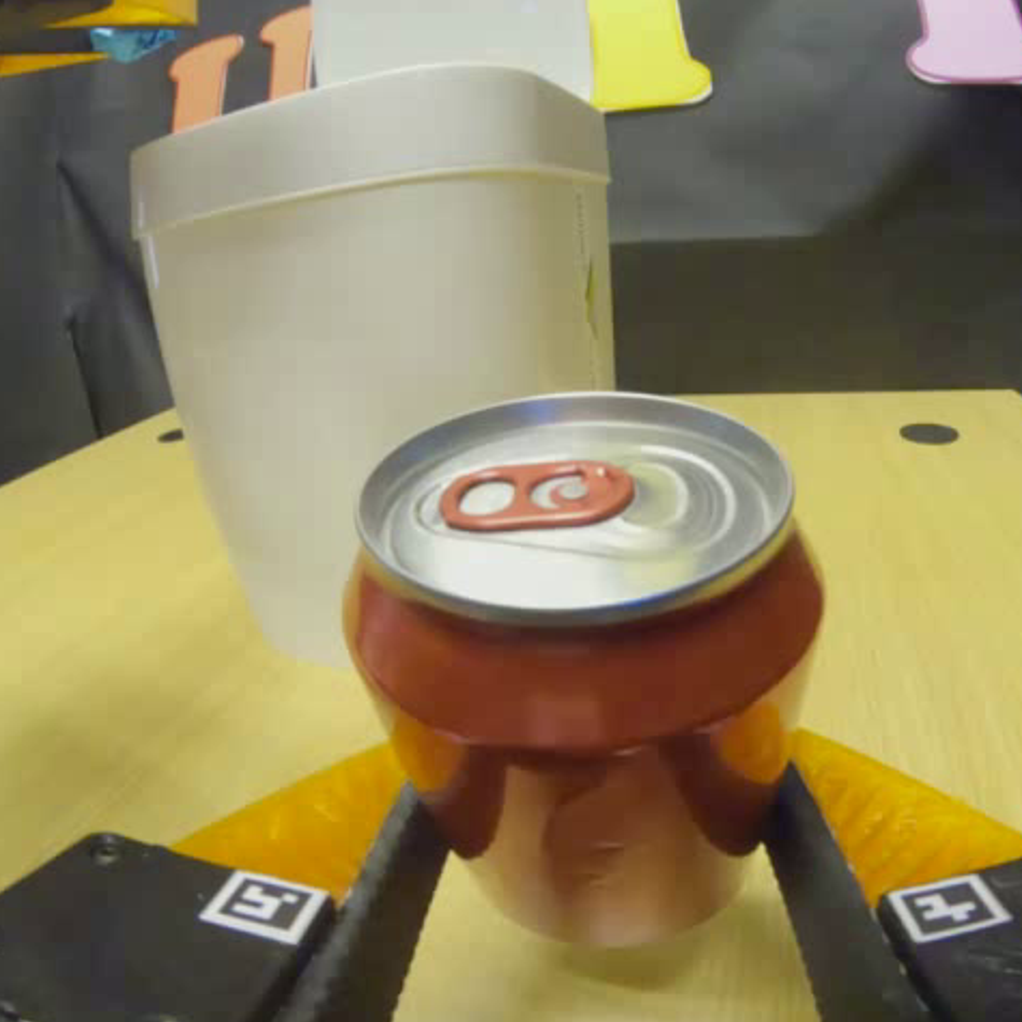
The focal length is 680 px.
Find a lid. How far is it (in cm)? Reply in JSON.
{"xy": [582, 508], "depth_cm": 8.3}
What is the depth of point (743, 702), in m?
0.07
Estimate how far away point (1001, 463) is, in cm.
49.9
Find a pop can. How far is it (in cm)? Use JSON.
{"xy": [582, 605], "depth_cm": 6.9}
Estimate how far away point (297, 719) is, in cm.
27.8
